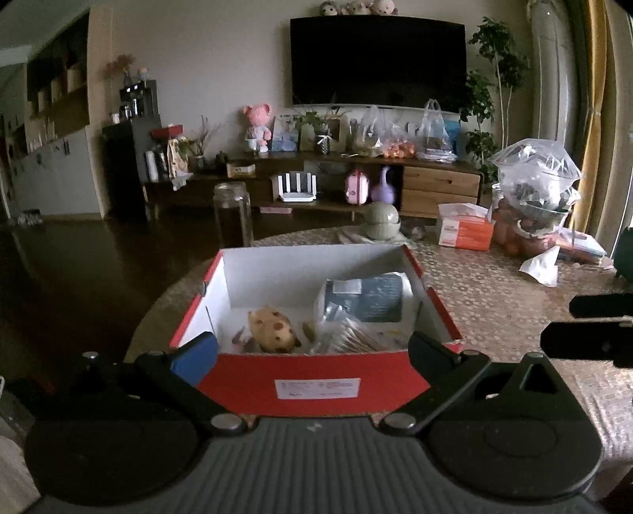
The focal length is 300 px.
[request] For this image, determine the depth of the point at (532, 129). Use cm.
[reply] 139 cm
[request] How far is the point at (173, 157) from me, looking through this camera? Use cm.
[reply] 202 cm
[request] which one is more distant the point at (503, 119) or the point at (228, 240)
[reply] The point at (503, 119)
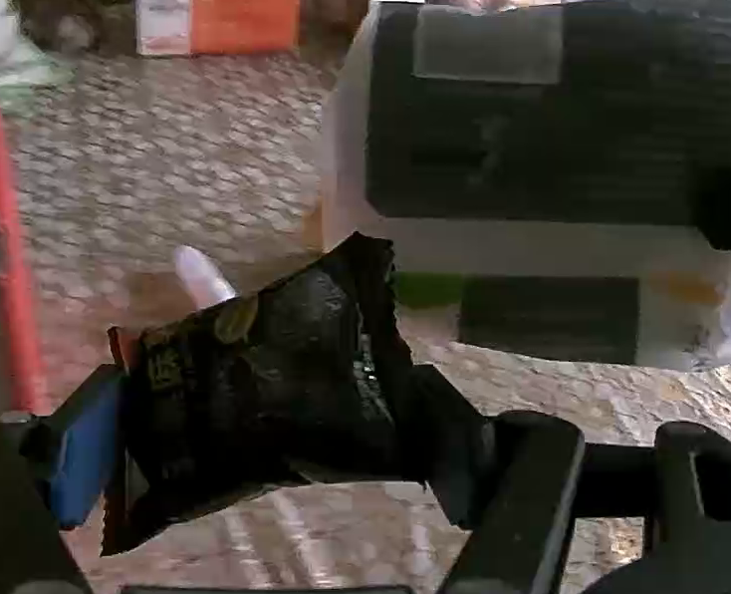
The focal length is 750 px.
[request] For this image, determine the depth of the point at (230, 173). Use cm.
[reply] 45 cm
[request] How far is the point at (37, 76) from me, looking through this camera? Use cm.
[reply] 50 cm
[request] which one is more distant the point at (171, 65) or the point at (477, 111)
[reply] The point at (171, 65)
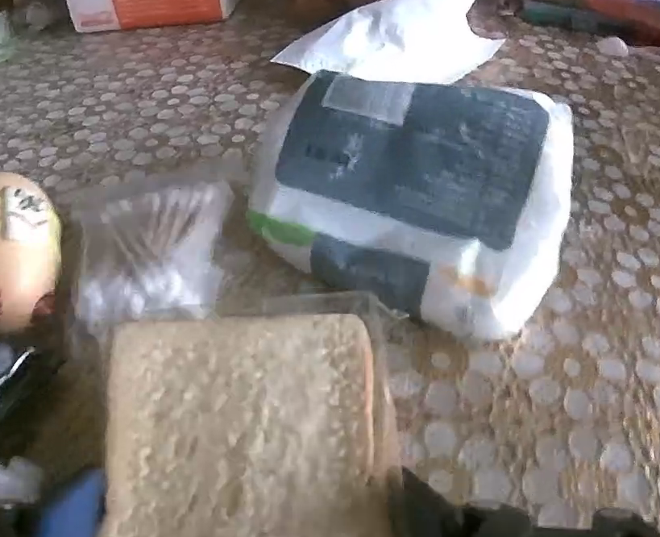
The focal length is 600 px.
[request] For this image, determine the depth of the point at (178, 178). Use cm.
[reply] 28 cm
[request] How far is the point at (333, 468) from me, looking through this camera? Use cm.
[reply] 13 cm
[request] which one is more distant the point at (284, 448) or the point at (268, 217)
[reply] The point at (268, 217)
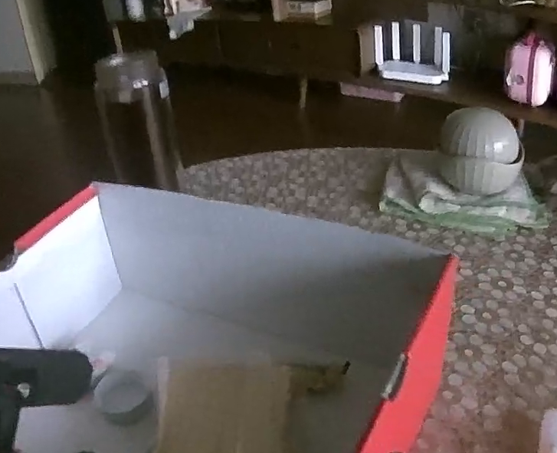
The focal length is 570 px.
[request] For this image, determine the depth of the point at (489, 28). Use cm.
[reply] 177 cm
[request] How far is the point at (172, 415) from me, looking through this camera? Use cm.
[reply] 31 cm
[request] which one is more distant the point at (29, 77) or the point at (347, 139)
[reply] The point at (29, 77)
